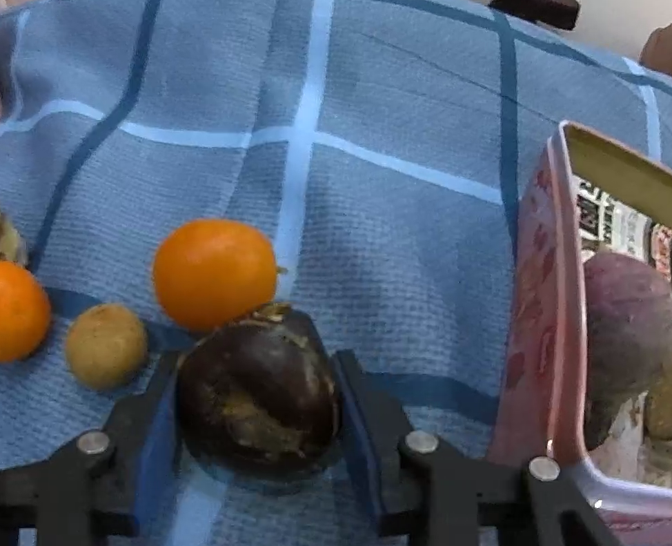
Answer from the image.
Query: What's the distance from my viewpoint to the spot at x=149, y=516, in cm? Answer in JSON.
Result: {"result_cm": 6.5}
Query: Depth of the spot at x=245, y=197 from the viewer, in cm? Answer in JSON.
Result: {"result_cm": 17.0}
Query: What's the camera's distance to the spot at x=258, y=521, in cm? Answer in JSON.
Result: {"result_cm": 9.7}
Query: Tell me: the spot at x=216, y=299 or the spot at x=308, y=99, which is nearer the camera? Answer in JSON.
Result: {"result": "spot at x=216, y=299"}
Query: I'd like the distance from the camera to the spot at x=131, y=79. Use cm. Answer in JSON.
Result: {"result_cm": 20.2}
